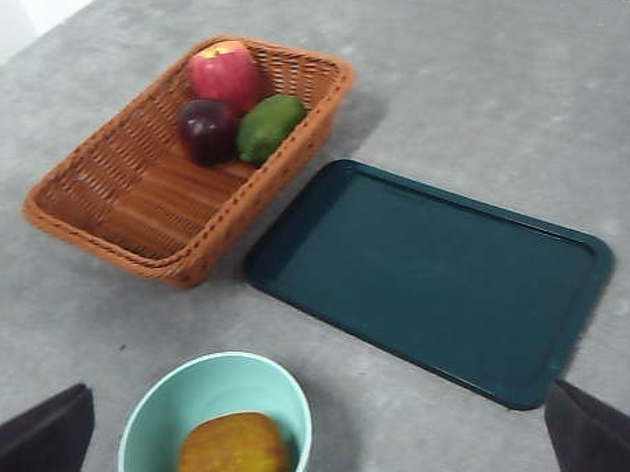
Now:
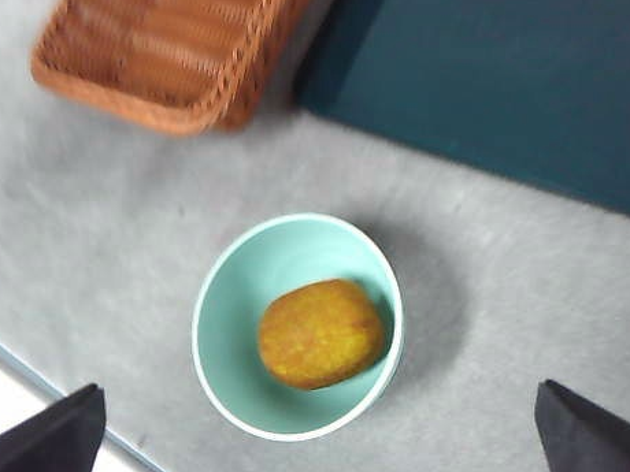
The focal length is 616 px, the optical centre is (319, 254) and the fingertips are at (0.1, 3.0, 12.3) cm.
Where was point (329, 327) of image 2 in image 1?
[246, 449]
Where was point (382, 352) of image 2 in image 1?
out of view
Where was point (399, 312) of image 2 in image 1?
[304, 449]
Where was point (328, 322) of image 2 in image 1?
[245, 444]
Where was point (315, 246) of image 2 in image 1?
[244, 383]
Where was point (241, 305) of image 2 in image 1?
[167, 427]
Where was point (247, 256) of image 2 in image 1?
[182, 384]
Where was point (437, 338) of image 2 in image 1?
out of view
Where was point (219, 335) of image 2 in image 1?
[141, 454]
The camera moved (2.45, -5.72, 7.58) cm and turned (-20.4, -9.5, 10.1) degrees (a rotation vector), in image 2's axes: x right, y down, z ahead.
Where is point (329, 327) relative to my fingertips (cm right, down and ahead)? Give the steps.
Match in image 1: (246, 449)
Lens distortion: small
Corrected for the turn = (246, 449) rotated by (20.4, 9.5, -10.1) degrees = (365, 224)
Parallax in y = 224 − 327 = -103 px
Pixels from centre = 224 − 254 = -30 px
Depth = (focal length × move down − pixels from centre × move ahead) ÷ parallax = (616 × (-5.72) − (-30) × 7.58) ÷ (-103) = (-3523.52 − (-227.4)) ÷ (-103) = -3296.12 ÷ (-103) = 32.0 cm
Right of the camera = (x − centre x) × depth ÷ focal length = (329 − 319) × 32.0 ÷ 616 = 0.5 cm
Down from the camera = (y − centre y) × depth ÷ focal length = (327 − 254) × 32.0 ÷ 616 = 3.8 cm
From the fingertips = (right, down, depth) − fingertips = (0.5, 3.8, 32.0) − (0.1, 3.0, 12.3) = (0.4, 0.8, 19.7) cm
Would closing now pinch that exact spot? no
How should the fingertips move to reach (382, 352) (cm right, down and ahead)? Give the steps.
Match in image 1: out of view, so can't triangulate
Depth by eye ≈ 34.3 cm
Right of the camera = (x − centre x) × depth ÷ focal length = (382 − 319) × 34.3 ÷ 616 = 3.5 cm
Down from the camera = (y − centre y) × depth ÷ focal length = (352 − 254) × 34.3 ÷ 616 = 5.5 cm
From the fingertips = (right, down, depth) − fingertips = (3.5, 5.5, 34.3) − (0.1, 3.0, 12.3) = (3.4, 2.5, 22.0) cm
Would closing now pinch that exact spot? no
